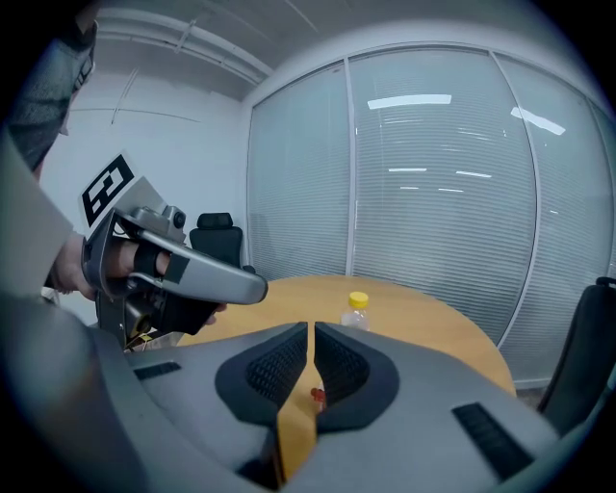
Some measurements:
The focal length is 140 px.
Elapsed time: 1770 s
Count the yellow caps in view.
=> There is one yellow cap.
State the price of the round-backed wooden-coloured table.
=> Can't tell from the photo.
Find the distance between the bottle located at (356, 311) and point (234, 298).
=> The distance is about 25.7 centimetres.
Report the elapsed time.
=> The elapsed time is 1770 s.
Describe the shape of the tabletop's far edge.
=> The far edge of the tabletop is curved.
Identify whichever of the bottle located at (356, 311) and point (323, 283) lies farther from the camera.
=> Point (323, 283), it's more distant.
